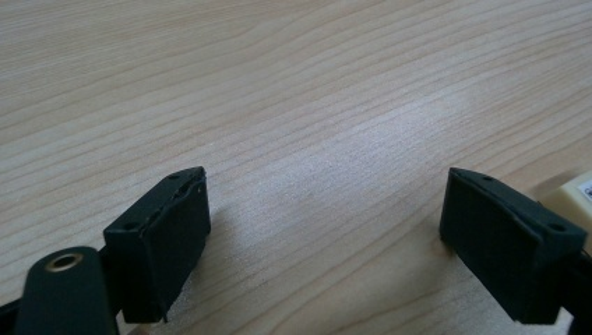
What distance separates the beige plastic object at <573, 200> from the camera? The camera is 9.8 cm from the beige plastic object at <573, 200>.
